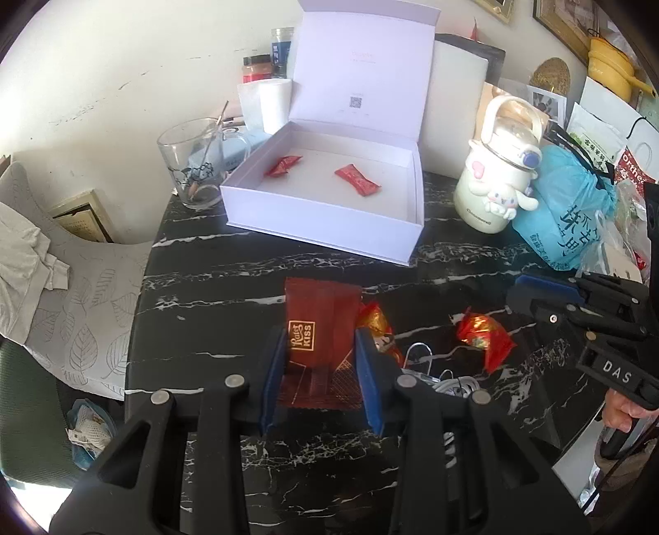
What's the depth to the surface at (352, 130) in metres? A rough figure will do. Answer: around 0.37 m
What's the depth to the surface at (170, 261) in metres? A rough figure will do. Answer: around 0.26 m
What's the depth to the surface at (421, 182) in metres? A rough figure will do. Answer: around 0.28 m
